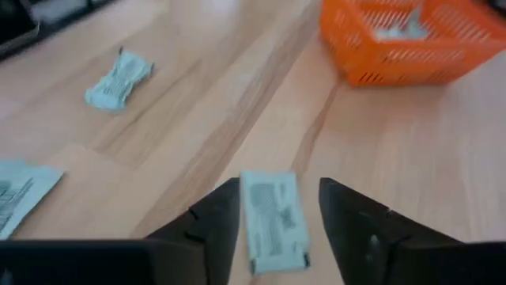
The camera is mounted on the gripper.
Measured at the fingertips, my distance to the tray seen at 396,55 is 17 cm.
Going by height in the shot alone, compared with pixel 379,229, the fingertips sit higher.
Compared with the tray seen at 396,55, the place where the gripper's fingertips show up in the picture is lower.
